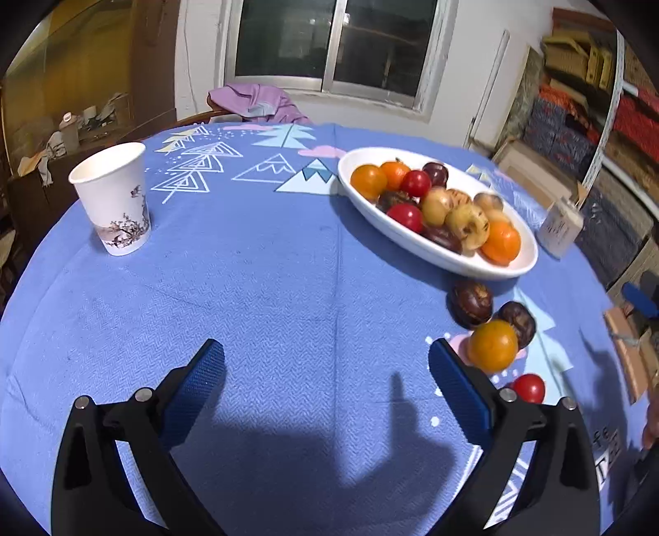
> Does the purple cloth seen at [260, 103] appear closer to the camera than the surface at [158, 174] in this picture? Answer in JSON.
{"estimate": false}
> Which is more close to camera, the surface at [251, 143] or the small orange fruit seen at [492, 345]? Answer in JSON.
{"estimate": "small orange fruit seen at [492, 345]"}
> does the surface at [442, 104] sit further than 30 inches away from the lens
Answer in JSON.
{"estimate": true}
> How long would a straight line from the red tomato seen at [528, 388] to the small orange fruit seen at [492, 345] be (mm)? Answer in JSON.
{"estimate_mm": 46}
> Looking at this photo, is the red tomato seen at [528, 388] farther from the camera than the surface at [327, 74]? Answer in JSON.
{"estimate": false}
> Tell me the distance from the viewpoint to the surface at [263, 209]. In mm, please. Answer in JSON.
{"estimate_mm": 241}
